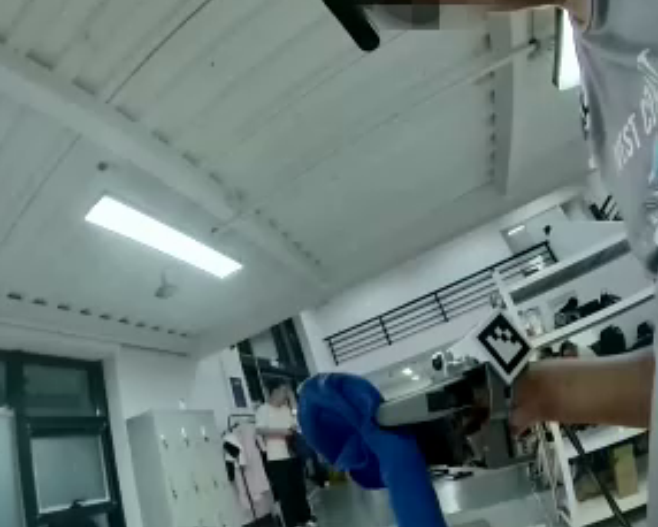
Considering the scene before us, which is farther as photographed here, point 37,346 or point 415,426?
point 37,346

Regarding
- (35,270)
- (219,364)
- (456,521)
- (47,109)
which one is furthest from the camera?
(219,364)

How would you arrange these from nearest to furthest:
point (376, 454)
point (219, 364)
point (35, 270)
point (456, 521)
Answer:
point (376, 454)
point (35, 270)
point (456, 521)
point (219, 364)

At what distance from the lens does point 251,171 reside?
231.4 cm

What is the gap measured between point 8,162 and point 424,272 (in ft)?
27.506

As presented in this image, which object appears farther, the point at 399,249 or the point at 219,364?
the point at 219,364

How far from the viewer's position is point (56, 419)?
222.9 cm

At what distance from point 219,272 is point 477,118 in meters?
2.201

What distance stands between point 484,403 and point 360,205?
9.330 feet

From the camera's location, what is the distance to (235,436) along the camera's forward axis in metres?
3.703

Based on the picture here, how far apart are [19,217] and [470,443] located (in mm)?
2453

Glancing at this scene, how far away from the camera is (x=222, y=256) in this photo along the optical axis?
2.286 m

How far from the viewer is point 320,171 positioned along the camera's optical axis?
101.71 inches

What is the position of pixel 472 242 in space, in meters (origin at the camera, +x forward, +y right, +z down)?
(8.692, 3.361, -0.552)

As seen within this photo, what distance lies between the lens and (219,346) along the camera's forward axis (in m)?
4.012

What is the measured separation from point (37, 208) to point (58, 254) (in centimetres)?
50.8

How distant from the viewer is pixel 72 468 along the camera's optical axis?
2134mm

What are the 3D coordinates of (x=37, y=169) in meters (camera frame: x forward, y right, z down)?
(1.499, -1.503, -0.629)

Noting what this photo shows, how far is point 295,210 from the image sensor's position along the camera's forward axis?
9.365ft

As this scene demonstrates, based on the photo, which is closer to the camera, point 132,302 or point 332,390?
point 332,390

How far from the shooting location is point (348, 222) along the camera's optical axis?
10.754 ft

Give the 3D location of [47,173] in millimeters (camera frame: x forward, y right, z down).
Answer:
(1552, -1484, -607)

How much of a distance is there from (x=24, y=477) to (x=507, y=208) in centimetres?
504.6
